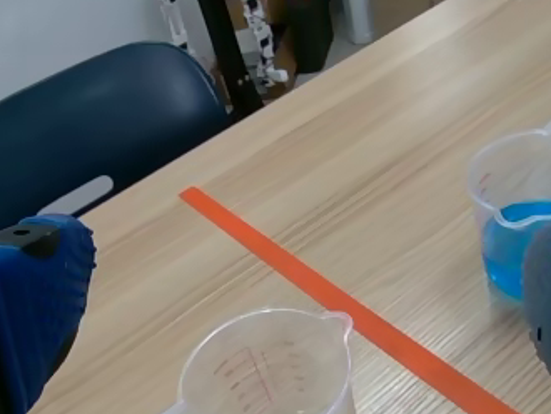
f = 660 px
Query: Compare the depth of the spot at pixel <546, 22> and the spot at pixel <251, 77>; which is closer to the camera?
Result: The spot at pixel <546, 22>, it seems.
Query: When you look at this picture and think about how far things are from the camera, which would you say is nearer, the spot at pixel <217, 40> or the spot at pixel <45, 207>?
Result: The spot at pixel <45, 207> is closest.
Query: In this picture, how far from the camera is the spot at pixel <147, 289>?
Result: That's 54.9 centimeters.
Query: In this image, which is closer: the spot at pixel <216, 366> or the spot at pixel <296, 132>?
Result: Going with the spot at pixel <216, 366>.
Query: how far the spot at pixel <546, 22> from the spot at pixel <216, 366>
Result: Estimated: 58.7 centimeters.
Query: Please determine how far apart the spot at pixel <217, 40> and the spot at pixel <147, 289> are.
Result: Just about 165.3 centimeters.
